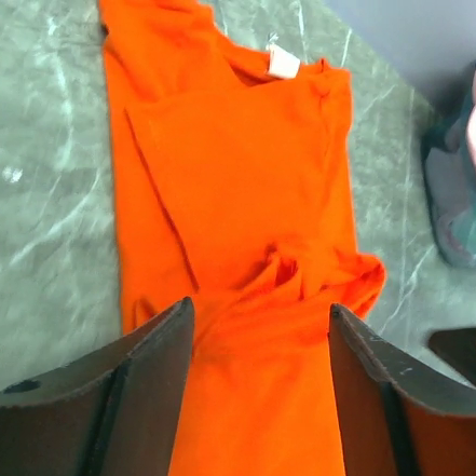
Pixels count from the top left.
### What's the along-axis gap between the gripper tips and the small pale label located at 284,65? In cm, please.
23.5 cm

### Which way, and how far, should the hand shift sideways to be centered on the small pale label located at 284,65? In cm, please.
0.8 cm to the right

